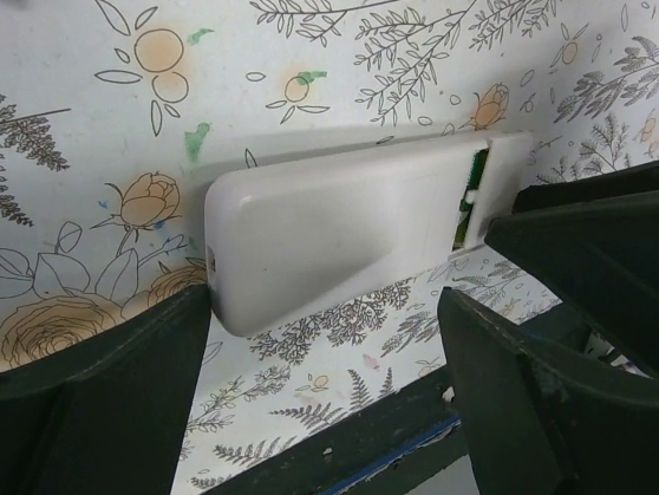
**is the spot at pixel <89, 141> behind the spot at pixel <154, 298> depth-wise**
No

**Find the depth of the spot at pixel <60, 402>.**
I'd say 6.9 centimetres.

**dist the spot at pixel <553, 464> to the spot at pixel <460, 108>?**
approx 14.3 centimetres

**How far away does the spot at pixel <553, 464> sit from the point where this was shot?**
Somewhere near 7.6 centimetres.

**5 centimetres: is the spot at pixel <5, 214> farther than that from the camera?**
Yes

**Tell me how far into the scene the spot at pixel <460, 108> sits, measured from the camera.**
About 18.5 centimetres.

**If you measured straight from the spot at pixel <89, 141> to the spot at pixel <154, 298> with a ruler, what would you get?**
Best guess: 5.7 centimetres.

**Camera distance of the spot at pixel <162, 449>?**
I'd estimate 11.1 centimetres.

